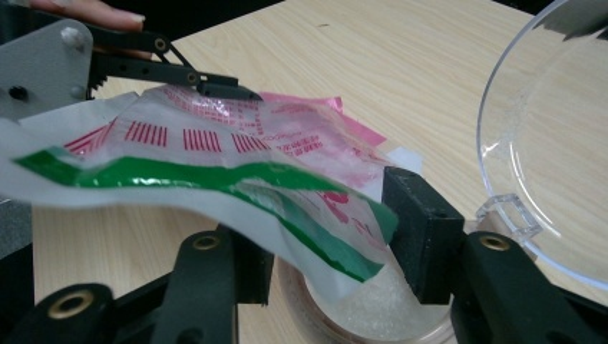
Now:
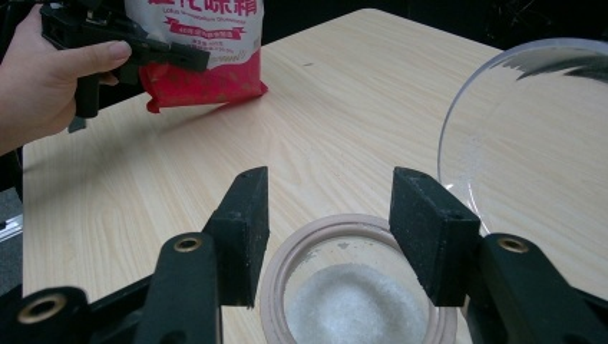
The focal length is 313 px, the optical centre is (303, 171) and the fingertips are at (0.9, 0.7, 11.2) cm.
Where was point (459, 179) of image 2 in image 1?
[501, 141]
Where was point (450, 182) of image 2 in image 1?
[491, 143]
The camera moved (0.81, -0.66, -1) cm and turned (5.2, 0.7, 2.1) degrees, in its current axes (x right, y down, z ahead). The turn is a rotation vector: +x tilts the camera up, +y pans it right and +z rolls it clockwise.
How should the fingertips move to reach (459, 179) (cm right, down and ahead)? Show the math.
In image 1: (501, 141)
Lens distortion: small
Without the rotation = (501, 141) rotated by (-5.2, -0.7, -2.1) degrees = (494, 163)
Disparity in x = 494 − 459 = 35 px
Pixels from centre = 494 − 303 = 191 px
Depth = (focal length × move right − pixels from centre × move ahead) ÷ disparity = (313 × 0.81 − 191 × (-1)) ÷ 35 = (253.53 − (-191)) ÷ 35 = 444.53 ÷ 35 = 12.7 cm
Right of the camera = (x − centre x) × depth ÷ focal length = (459 − 303) × 12.7 ÷ 313 = 6.3 cm
Down from the camera = (y − centre y) × depth ÷ focal length = (179 − 171) × 12.7 ÷ 313 = 0.3 cm
Offset = (right, down, depth) − fingertips = (6.3, 0.3, 12.7) − (0.9, 0.7, 11.2) = (5.4, -0.4, 1.5) cm
Between the fingers? no
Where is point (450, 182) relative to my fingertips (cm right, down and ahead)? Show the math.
In image 1: (491, 143)
Lens distortion: small
Without the rotation = (491, 143) rotated by (-5.2, -0.7, -2.1) degrees = (484, 165)
Disparity in x = 484 − 450 = 34 px
Pixels from centre = 484 − 303 = 181 px
Depth = (focal length × move right − pixels from centre × move ahead) ÷ disparity = (313 × 0.81 − 181 × (-1)) ÷ 34 = (253.53 − (-181)) ÷ 34 = 434.53 ÷ 34 = 12.8 cm
Right of the camera = (x − centre x) × depth ÷ focal length = (450 − 303) × 12.8 ÷ 313 = 6.0 cm
Down from the camera = (y − centre y) × depth ÷ focal length = (182 − 171) × 12.8 ÷ 313 = 0.4 cm
Offset = (right, down, depth) − fingertips = (6.0, 0.4, 12.8) − (0.9, 0.7, 11.2) = (5.1, -0.3, 1.6) cm
Between the fingers? no
